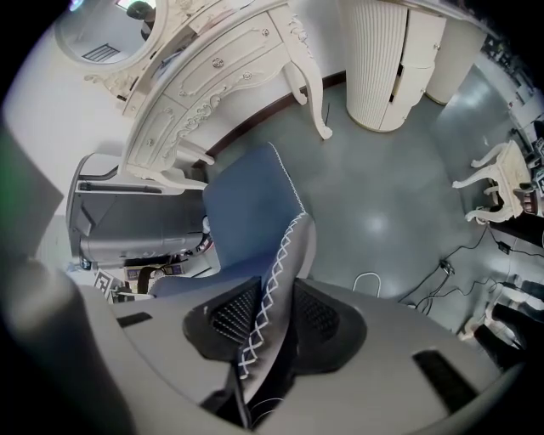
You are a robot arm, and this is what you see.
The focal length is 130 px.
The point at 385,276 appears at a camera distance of 23.0 in.
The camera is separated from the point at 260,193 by 16.5 in.
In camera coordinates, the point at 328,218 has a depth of 29.1 in.
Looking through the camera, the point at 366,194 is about 25.8 in away.
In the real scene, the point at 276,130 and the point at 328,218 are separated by 30.1 in, point to point.
